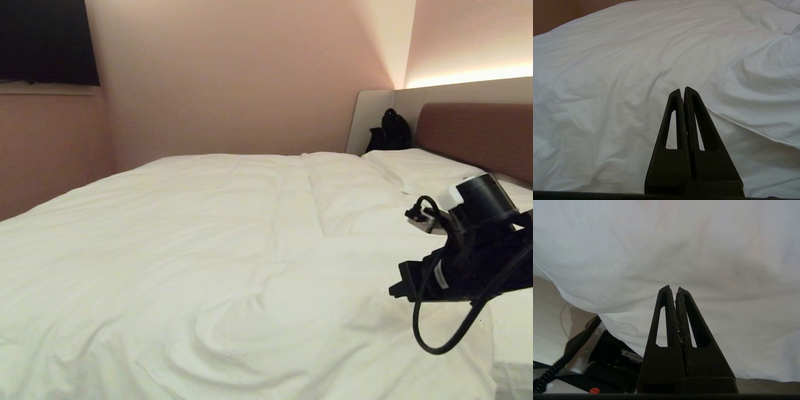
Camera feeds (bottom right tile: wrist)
Is point 662,265 located more distant from the camera compared to point 667,220?
(A) No
(B) Yes
B
Taking point 743,217 as the reference, how far behind it is point 587,265 in depth?
(A) 1.6 inches
(B) 2.3 inches
(C) 5.1 inches
(D) 3.4 inches
A
Point 668,281 is how far from the duvet seen at 678,241?
(A) 4.9 inches
(B) 2.3 inches
B
distance camera the duvet seen at 678,241
(A) 13.9 inches
(B) 8.3 inches
(C) 23.5 inches
(D) 39.7 inches
B
